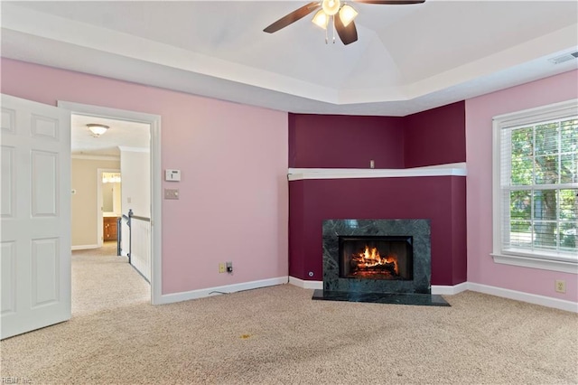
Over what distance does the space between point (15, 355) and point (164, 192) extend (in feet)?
6.22

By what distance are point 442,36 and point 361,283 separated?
289 centimetres

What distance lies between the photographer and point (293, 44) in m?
3.46

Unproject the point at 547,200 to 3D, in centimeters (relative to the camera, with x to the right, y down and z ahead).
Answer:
(282, 8, 353)

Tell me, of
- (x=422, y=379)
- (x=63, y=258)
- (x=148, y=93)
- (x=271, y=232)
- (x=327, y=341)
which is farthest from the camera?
(x=271, y=232)

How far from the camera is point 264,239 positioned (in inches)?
174

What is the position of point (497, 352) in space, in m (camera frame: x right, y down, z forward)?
(1.55, 1.19, 2.42)

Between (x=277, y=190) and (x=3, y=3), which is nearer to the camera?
(x=3, y=3)

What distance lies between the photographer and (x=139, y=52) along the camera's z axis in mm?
2965

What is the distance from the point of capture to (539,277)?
352 cm

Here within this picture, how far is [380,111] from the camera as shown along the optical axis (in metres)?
4.70

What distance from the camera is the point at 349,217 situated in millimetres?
4223

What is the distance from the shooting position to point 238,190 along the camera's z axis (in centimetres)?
425

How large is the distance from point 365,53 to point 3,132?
3.65m

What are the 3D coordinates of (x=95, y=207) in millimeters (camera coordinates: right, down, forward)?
(-5008, 385, 8383)

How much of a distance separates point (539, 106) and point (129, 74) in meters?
4.35

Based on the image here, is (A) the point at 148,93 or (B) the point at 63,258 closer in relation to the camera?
(B) the point at 63,258

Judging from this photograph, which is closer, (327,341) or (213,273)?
(327,341)

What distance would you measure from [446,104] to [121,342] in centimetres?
455

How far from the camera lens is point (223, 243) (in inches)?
162

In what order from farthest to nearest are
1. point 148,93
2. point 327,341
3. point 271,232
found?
point 271,232 > point 148,93 > point 327,341

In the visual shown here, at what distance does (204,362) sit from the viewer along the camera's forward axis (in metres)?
2.29

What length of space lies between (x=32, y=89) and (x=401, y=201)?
4118 millimetres
